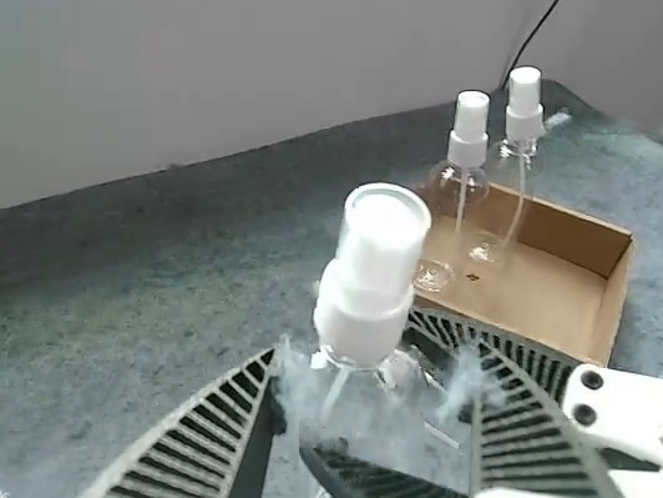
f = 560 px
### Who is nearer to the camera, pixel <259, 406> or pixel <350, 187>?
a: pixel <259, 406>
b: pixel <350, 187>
a

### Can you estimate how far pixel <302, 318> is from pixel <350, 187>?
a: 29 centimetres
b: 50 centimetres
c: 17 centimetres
c

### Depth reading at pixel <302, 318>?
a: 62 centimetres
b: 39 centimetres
b

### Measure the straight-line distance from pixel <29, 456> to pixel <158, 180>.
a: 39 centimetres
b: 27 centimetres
b

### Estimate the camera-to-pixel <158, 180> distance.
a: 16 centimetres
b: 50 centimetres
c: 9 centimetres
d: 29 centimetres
b

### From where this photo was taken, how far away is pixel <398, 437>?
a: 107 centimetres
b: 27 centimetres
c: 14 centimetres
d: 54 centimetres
c

